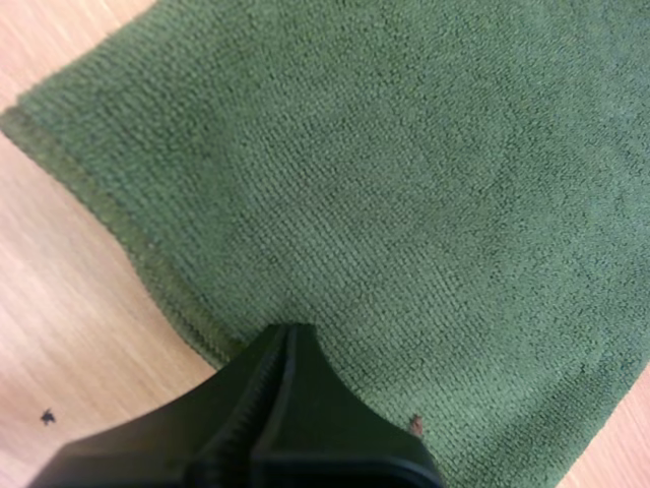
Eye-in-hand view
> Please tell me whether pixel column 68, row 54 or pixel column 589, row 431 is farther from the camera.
pixel column 589, row 431
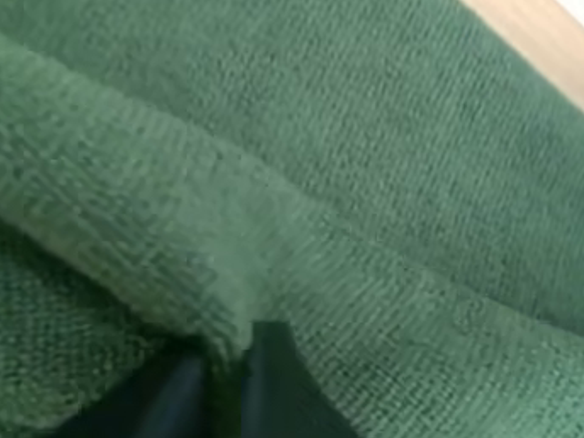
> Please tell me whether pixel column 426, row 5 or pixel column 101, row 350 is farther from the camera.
pixel column 426, row 5
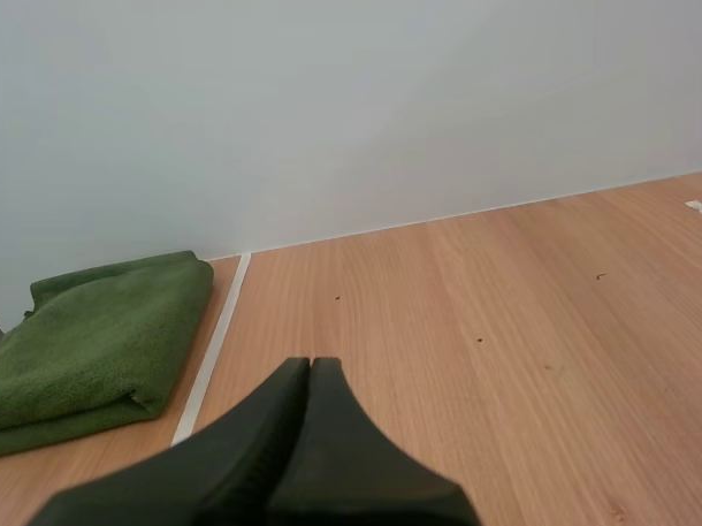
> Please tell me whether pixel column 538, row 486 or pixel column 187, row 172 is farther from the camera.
pixel column 187, row 172
